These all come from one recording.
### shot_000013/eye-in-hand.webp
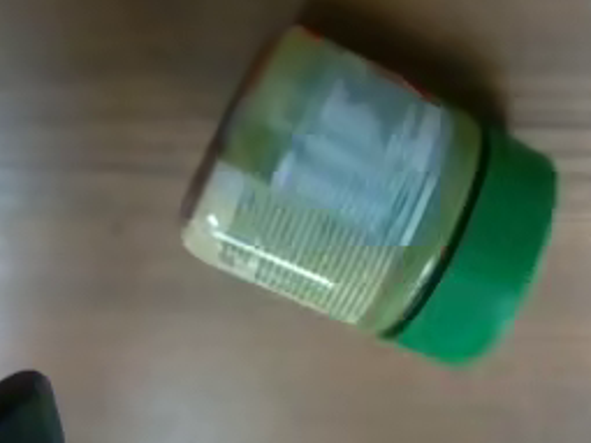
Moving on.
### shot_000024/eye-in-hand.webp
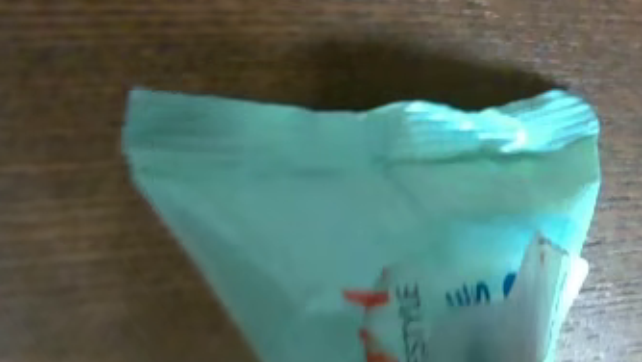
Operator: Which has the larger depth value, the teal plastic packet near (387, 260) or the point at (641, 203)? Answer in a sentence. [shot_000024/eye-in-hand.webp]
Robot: In terms of distance to the camera, between the teal plastic packet near (387, 260) and the point at (641, 203) the larger belongs to the point at (641, 203).
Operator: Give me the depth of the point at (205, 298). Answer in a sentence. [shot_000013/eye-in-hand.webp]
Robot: The range from the camera to the point at (205, 298) is 290 mm.
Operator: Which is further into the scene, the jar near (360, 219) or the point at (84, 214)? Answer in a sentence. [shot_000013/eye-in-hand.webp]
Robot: Out of the jar near (360, 219) and the point at (84, 214), the one further from the camera is the point at (84, 214).
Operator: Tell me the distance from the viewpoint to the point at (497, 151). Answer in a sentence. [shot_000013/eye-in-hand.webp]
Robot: The point at (497, 151) sits 194 mm from the camera.
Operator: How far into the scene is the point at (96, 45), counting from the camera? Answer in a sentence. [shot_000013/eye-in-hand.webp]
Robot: As far as I can tell, the point at (96, 45) is 240 mm from the camera.
